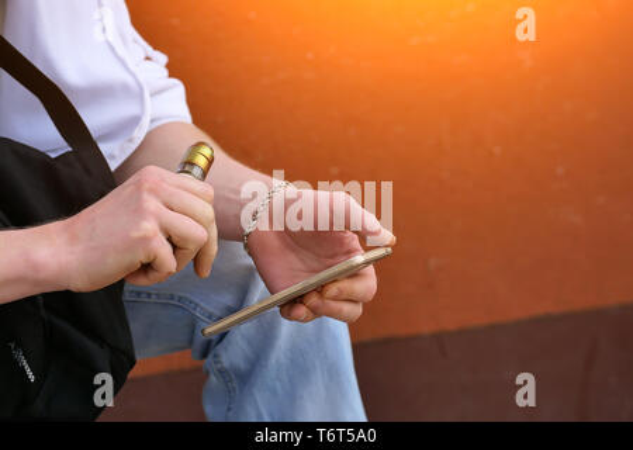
Q1. At what distance from the camera does the silver bracelet appear? Roughly is fine.
A1. 0.90m

Q2. How far away from the viewer does the smartphone sit? Roughly is fine.
A2. 0.81m

Q3. The spot at pixel (381, 124) is how far from the camera? Roughly is fine.
A3. 1.23m

Q4. Could you estimate how far the spot at pixel (232, 16) is from the camera? Roughly is fine.
A4. 1.17m

Q5. depth from camera for the spot at pixel (7, 245)
Roughly is fine.
A5. 0.74m

Q6. the camera and the spot at pixel (500, 38) more than 3m apart?
A6. no

Q7. The smartphone at (298, 290) and the silver bracelet at (259, 213): distance? Roughly is fine.
A7. 0.11m

